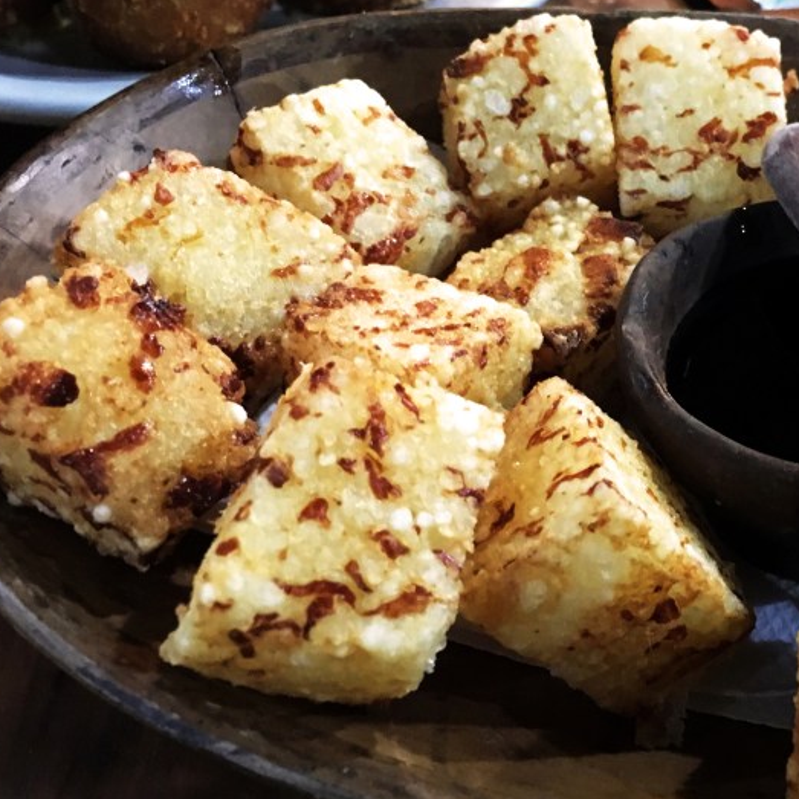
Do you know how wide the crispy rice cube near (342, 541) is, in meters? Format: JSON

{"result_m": 0.029}

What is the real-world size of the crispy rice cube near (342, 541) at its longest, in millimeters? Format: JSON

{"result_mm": 41}

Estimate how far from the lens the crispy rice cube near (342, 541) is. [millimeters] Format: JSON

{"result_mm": 207}

